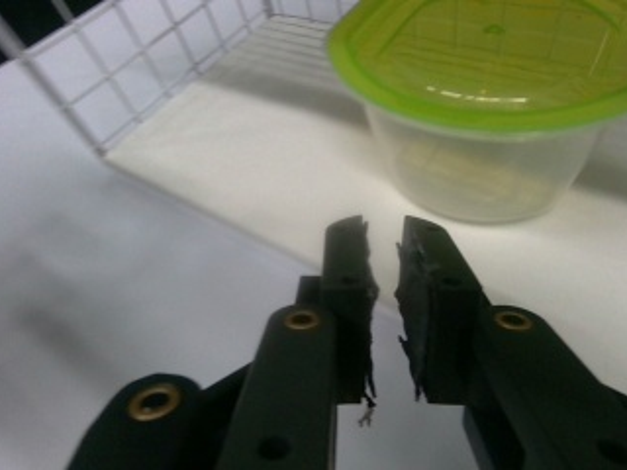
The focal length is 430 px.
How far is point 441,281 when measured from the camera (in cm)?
7.7

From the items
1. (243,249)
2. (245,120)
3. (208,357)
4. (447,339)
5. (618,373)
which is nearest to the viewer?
(447,339)

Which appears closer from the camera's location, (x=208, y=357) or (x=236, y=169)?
(x=208, y=357)

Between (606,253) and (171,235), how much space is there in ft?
0.610

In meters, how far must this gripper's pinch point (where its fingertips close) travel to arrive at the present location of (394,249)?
0.054

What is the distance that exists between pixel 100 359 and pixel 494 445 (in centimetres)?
16.3

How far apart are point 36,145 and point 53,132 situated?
0.047 ft

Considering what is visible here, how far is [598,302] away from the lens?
13.4 centimetres

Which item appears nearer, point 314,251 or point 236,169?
point 314,251

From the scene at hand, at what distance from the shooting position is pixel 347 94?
8.99 inches

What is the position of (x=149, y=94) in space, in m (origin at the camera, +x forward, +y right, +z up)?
(0.292, -0.109, 0.094)

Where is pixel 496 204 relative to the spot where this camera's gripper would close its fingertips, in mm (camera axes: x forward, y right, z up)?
(38, 50, 17)

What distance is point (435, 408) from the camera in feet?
0.457

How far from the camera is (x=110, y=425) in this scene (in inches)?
2.21

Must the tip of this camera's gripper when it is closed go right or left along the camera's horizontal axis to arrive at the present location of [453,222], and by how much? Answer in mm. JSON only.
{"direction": "right", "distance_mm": 40}

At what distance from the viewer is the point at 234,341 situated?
0.170 m

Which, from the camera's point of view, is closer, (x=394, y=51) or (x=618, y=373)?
(x=618, y=373)

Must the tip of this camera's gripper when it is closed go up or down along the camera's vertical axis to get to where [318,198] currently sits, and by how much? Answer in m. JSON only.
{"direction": "up", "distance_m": 0.022}

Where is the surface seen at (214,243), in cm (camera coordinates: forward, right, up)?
(20.3, -4.6, -0.4)

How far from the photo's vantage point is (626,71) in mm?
109

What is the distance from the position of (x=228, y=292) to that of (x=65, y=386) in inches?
2.83

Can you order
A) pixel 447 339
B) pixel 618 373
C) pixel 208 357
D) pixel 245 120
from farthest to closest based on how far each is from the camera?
1. pixel 245 120
2. pixel 208 357
3. pixel 618 373
4. pixel 447 339

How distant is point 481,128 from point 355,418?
0.330 feet

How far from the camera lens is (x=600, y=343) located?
0.415 feet

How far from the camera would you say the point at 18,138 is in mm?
296

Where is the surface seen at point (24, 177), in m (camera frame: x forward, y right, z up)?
(0.267, -0.174, 0.035)

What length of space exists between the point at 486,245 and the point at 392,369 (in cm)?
5.7
